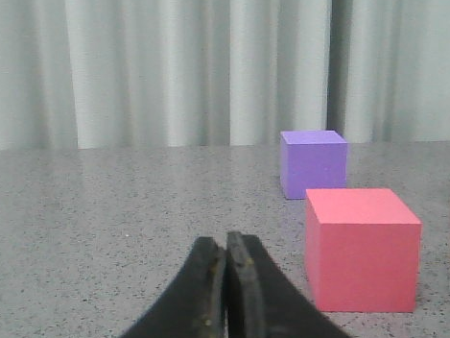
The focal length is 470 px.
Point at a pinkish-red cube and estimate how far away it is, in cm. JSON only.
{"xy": [363, 231], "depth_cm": 28.1}
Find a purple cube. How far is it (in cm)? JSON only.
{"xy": [314, 155], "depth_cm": 47.6}
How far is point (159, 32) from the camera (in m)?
0.688
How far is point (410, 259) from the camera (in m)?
0.285
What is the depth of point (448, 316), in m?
0.290
